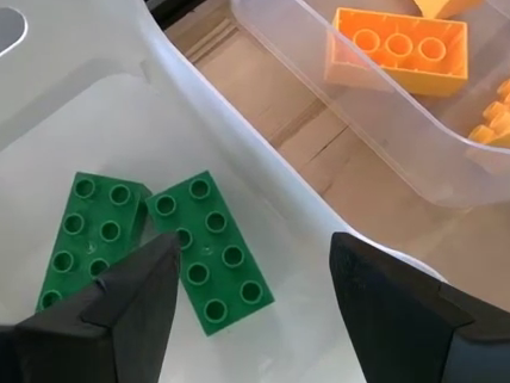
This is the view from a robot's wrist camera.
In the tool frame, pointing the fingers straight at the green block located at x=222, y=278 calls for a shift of 1.2 centimetres to the left and 3.8 centimetres down.
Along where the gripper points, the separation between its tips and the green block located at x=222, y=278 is 4.3 centimetres.
